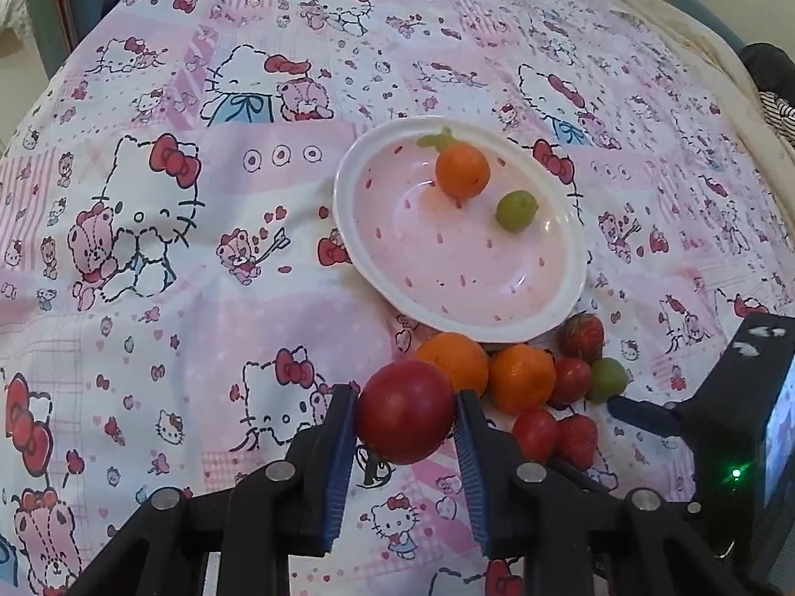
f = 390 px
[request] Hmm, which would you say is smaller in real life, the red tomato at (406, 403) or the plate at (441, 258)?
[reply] the red tomato
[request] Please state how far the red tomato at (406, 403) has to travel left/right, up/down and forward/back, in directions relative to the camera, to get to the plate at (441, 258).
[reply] right 2.6 centimeters, then up 5.9 centimeters, then forward 17.2 centimeters
